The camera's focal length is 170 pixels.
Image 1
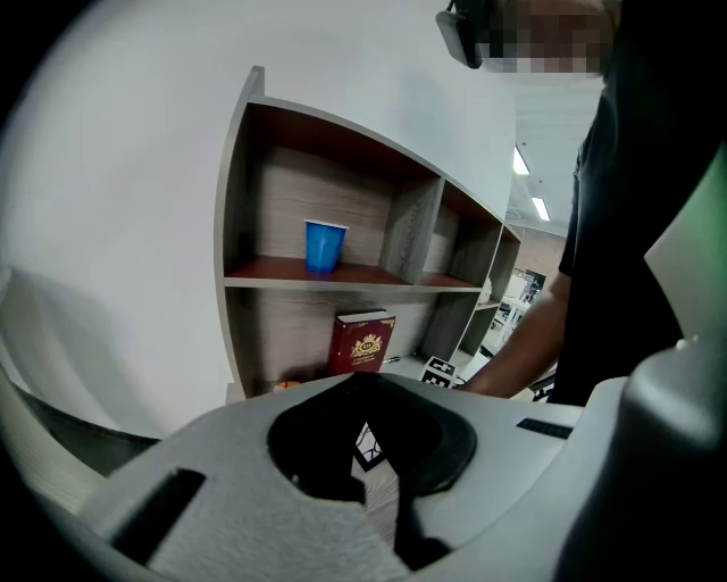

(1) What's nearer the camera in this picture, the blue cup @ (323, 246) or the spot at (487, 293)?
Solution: Going with the blue cup @ (323, 246).
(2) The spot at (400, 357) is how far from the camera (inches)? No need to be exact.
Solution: It's roughly 25 inches from the lens.
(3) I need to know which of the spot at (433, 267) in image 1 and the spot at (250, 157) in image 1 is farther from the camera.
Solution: The spot at (433, 267) in image 1.
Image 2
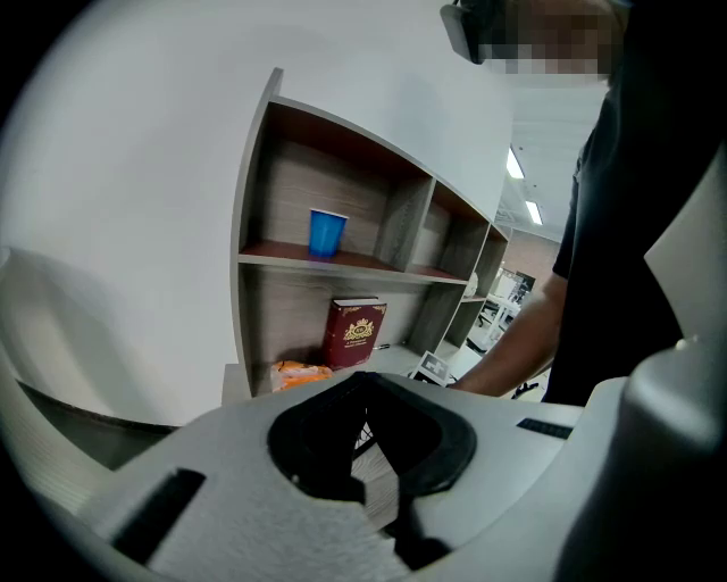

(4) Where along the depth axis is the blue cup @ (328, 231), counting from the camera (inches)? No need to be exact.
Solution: I'd estimate 11 inches.
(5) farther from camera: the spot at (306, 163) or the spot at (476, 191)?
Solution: It would be the spot at (476, 191).
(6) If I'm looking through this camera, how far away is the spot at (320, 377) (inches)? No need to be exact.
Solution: Around 15 inches.
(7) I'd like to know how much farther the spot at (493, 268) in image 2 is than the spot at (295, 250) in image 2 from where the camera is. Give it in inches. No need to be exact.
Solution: Approximately 14 inches.
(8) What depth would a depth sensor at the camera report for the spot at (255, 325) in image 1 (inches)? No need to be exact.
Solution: Estimated at 13 inches.
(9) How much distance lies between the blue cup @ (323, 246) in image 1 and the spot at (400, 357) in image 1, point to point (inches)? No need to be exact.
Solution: Just about 22 inches.
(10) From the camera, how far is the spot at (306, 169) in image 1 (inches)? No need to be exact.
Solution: I'd say 11 inches.
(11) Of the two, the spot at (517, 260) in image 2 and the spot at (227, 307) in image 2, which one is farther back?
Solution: The spot at (517, 260) in image 2, it's more distant.
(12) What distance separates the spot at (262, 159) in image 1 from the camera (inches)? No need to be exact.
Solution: I'd say 9 inches.
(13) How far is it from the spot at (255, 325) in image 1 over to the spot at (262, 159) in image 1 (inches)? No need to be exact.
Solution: About 13 inches.
